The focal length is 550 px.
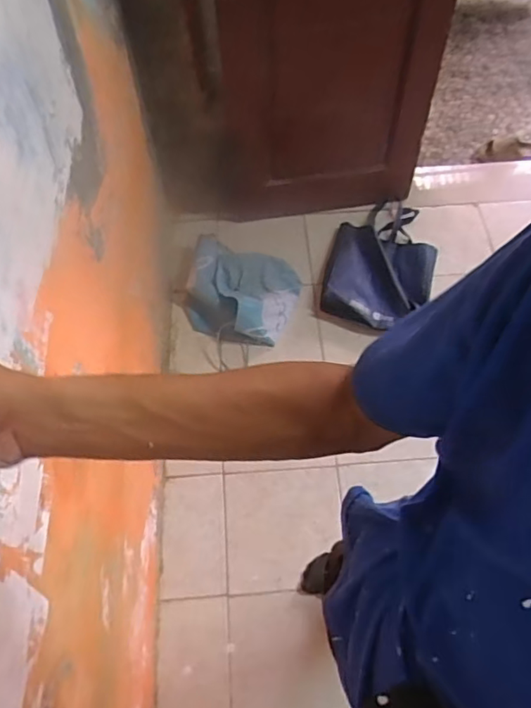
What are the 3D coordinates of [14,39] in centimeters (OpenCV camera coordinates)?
(-29.0, -36.3, 65.4)

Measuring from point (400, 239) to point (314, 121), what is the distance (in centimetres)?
48.4

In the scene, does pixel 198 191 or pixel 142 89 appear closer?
pixel 142 89

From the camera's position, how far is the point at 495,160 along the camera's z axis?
6.689 feet

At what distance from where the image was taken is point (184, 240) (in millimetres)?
1877

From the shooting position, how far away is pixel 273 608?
1265mm

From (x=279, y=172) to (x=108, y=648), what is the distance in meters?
1.372

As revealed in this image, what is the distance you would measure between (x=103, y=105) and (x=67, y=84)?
578mm

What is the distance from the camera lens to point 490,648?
360 mm

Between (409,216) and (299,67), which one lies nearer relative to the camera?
(299,67)

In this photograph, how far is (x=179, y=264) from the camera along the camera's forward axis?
1.926 metres

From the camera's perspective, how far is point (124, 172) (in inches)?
63.20

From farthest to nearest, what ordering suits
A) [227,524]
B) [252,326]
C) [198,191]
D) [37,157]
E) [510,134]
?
[510,134] → [198,191] → [252,326] → [227,524] → [37,157]

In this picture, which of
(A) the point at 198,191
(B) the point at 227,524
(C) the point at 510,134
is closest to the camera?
(B) the point at 227,524

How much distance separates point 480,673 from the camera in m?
0.363

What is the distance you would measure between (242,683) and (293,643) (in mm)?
137

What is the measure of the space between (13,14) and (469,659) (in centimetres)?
78.7

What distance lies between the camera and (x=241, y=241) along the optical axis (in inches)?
69.29

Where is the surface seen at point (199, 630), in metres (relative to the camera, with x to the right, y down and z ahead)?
(-0.150, 0.628, 1.245)

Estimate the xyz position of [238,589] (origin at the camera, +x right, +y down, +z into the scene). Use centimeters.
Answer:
(-6.2, 54.9, 128.0)

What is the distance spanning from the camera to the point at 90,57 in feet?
4.019

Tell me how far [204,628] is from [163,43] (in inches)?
54.22

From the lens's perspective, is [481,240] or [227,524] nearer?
[227,524]
